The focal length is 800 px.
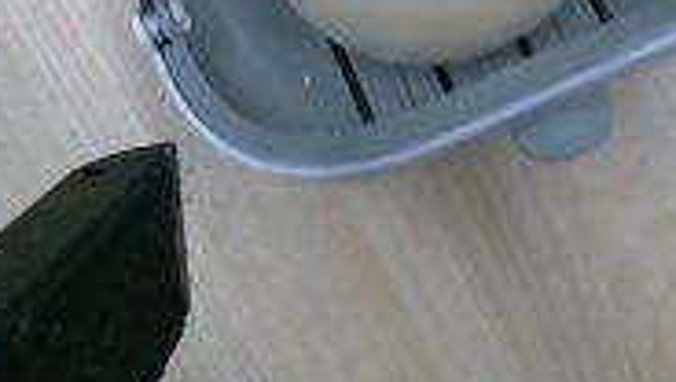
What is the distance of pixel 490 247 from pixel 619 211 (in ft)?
0.11

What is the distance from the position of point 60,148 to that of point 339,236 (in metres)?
0.07

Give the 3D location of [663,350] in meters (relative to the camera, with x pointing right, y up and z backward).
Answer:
(0.086, -0.042, -0.205)

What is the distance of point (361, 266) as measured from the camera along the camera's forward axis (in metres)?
0.20

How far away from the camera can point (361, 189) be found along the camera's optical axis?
20.2 cm

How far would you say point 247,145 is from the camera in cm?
16.2

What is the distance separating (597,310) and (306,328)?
75mm

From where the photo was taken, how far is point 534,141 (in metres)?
0.19

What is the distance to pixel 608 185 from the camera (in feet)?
0.65

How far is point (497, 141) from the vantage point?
198 mm

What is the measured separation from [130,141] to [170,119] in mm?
11

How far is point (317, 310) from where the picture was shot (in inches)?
8.16

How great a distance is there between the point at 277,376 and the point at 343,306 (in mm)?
25

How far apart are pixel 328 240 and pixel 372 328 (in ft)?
0.08

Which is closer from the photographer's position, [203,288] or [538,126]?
[538,126]

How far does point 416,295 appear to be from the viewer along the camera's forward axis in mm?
206

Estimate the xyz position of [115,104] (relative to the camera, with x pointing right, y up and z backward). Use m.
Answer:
(-0.054, 0.021, -0.202)

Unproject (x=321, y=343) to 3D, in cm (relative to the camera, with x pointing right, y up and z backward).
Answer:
(-0.4, -3.9, -20.9)

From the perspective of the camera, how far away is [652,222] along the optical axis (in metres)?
0.20
